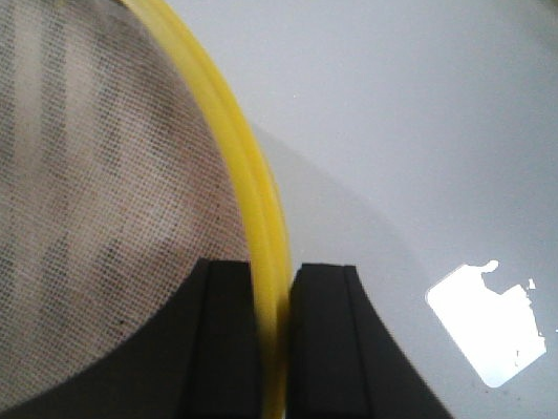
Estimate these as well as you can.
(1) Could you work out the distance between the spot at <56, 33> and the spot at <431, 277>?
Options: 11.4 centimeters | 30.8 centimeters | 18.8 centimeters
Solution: 18.8 centimeters
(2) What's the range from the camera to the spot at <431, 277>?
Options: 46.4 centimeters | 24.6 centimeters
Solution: 24.6 centimeters
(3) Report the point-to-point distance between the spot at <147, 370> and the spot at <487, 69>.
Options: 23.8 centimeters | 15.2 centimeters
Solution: 23.8 centimeters
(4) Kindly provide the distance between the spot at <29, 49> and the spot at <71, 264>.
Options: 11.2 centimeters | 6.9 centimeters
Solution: 6.9 centimeters
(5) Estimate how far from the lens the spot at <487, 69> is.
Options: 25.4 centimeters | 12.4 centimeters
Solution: 25.4 centimeters
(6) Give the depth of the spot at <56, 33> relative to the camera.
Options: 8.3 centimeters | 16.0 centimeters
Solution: 16.0 centimeters
